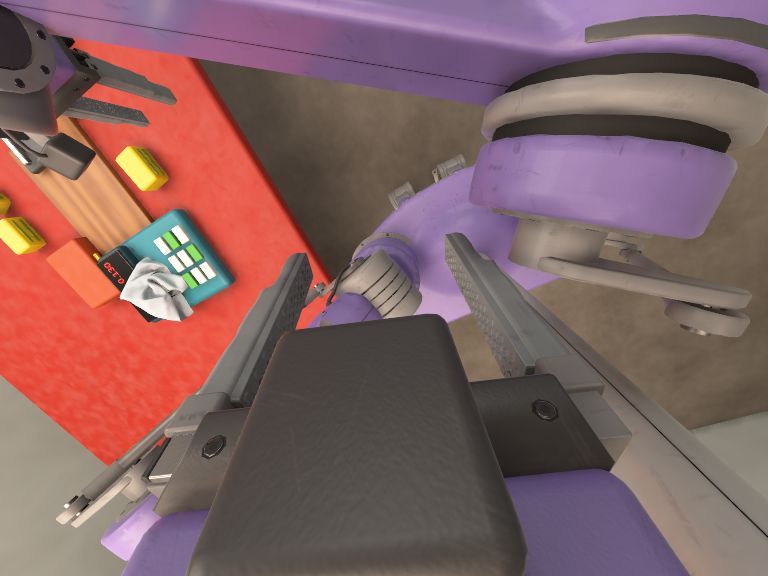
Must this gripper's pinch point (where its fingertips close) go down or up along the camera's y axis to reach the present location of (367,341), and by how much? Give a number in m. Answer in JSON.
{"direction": "down", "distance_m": 0.028}

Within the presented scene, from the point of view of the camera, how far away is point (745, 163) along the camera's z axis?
4.089 ft

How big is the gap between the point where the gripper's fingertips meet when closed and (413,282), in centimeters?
36.9

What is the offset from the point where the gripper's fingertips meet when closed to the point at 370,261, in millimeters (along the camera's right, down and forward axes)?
(-16, -21, 257)

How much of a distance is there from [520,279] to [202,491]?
650mm

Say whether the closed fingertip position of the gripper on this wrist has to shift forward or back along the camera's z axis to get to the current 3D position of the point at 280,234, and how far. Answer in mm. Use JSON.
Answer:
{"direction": "forward", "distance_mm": 597}

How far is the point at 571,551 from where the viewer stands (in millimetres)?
38

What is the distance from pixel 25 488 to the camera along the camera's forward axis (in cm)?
186.4

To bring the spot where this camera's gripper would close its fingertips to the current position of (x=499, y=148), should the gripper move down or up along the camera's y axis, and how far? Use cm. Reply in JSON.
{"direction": "up", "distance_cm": 4.0}

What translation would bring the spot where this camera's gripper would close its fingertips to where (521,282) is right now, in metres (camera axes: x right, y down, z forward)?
(0.305, 0.007, 0.442)

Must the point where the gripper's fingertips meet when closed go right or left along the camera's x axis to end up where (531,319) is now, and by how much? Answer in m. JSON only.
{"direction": "right", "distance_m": 0.053}

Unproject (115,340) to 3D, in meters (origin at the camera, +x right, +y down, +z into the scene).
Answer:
(-0.913, 0.179, 0.949)

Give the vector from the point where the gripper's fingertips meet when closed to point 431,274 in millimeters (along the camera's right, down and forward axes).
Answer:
(106, -10, 432)

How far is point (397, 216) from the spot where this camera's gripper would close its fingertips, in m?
0.449

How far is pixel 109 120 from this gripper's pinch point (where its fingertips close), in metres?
0.393

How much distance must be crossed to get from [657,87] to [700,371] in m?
2.438

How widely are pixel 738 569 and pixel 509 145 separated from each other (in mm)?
162

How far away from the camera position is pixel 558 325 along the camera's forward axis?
0.240m

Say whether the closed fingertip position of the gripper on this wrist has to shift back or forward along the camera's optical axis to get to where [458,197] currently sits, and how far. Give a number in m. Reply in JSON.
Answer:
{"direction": "forward", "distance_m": 0.402}

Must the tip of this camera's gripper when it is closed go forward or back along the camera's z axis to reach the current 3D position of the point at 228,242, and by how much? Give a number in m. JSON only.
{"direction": "forward", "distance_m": 0.617}
